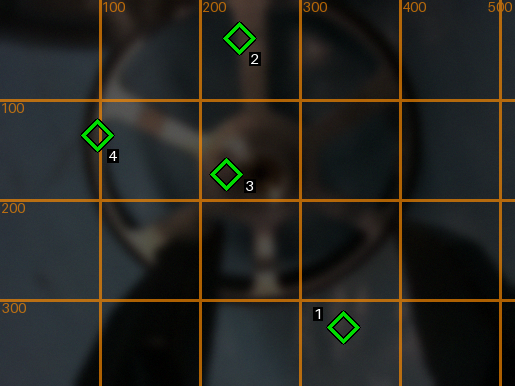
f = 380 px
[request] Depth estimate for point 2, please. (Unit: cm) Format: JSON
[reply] {"estimate_cm": 9.8}
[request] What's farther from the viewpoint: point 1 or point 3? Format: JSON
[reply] {"estimate": "point 1"}
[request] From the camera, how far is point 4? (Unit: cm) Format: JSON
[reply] {"estimate_cm": 11.0}
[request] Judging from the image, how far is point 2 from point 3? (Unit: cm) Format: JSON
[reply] {"estimate_cm": 3.6}
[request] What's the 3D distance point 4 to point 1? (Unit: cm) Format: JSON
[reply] {"estimate_cm": 9.9}
